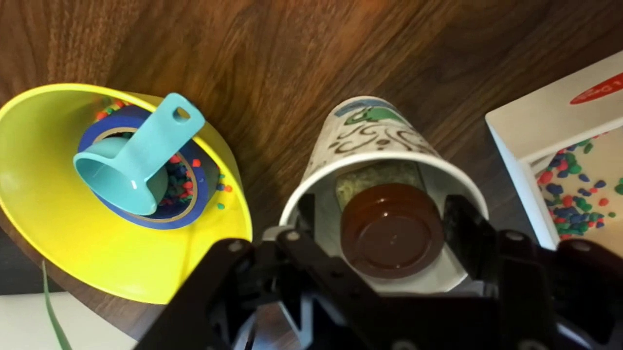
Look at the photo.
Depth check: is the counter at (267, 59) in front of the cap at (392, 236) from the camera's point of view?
Nope.

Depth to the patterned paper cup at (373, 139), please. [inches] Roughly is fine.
6 inches.

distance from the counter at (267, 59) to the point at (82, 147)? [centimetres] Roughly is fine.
15 centimetres.

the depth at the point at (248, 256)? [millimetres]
111 millimetres.

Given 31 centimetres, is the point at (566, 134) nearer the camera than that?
Yep.

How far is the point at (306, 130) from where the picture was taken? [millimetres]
258 millimetres.

